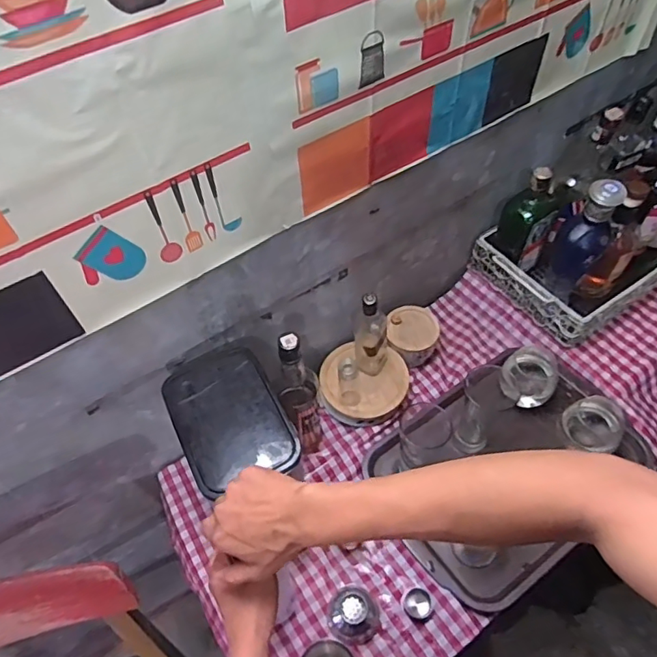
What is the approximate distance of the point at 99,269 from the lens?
1.820 ft

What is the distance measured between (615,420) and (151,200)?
0.75m

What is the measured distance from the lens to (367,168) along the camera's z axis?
0.70 meters

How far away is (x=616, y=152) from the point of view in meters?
0.92

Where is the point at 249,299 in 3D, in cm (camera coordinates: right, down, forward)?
(-11.3, -4.0, 73.3)

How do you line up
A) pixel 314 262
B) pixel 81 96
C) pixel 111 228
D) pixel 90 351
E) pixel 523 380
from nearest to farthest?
pixel 81 96 < pixel 111 228 < pixel 90 351 < pixel 314 262 < pixel 523 380

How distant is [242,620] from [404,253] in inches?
24.74

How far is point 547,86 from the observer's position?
0.83 m

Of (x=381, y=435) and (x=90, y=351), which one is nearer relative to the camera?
(x=90, y=351)

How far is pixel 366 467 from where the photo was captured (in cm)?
84.8

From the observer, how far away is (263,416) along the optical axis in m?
0.66

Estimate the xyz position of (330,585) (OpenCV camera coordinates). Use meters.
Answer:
(0.002, 0.380, 0.752)

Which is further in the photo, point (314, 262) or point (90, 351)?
point (314, 262)

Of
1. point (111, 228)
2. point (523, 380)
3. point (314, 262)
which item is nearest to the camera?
point (111, 228)

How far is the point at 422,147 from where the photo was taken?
747mm

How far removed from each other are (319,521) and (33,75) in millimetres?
428

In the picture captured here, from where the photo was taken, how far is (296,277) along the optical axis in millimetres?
766

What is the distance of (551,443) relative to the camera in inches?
33.76

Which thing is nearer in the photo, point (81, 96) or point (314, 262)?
point (81, 96)

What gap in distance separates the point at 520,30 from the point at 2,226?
0.68 m

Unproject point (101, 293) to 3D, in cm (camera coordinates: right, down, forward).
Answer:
(-25.5, -3.8, 57.6)

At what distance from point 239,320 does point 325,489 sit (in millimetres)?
371

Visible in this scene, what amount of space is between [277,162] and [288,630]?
62.9cm
